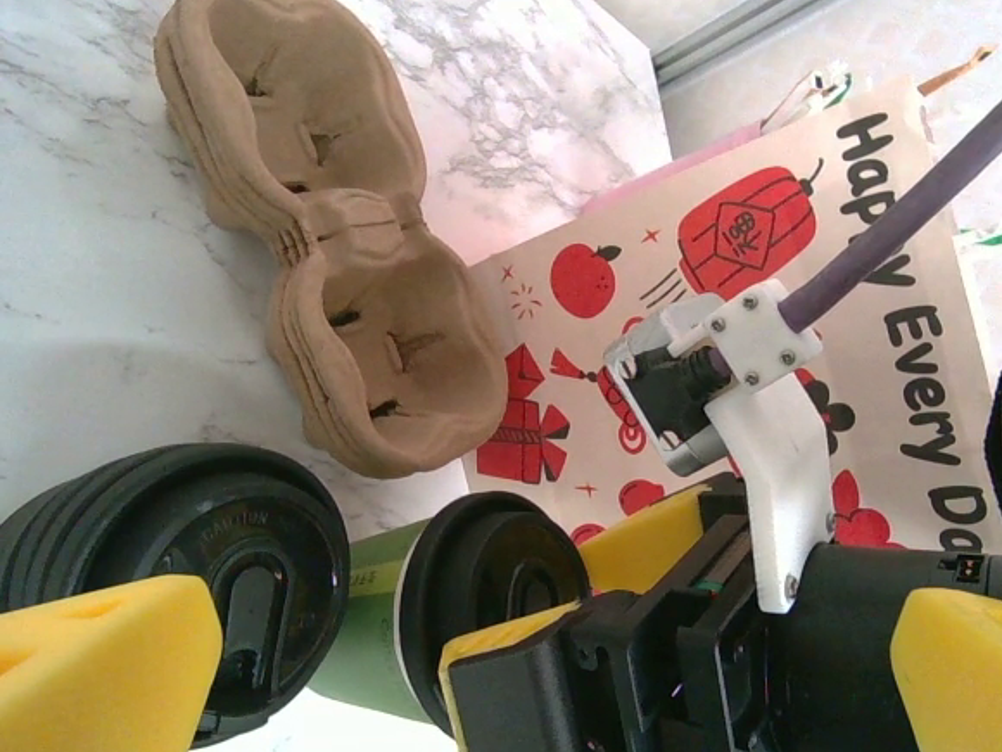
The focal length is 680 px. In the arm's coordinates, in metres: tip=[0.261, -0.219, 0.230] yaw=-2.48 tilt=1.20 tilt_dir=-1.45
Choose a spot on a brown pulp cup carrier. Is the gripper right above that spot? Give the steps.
Brown pulp cup carrier: pixel (289, 114)
Going straight down, the gripper lands at: (26, 651)
Error right in the picture ≈ 0.031 m
Error up in the picture ≈ 0.240 m
Picture right, in the arm's axes = (cos(yaw), sin(yaw)) = (cos(-2.48), sin(-2.48)) = (-0.789, -0.614)
Picture up, in the arm's axes = (-sin(yaw), cos(yaw)) = (0.614, -0.789)
Move = error right × picture right + error up × picture up = 0.031 × (-0.789, -0.614) + 0.240 × (0.614, -0.789) = (0.123, -0.208) m
Goal = tip + move = (0.261, -0.219) + (0.123, -0.208) = (0.384, -0.427) m
Distance to move = √(0.123² + (-0.208)²) = 0.242 m
Lined up (within 0.02 m)? 0.242 ≥ 0.02, so no
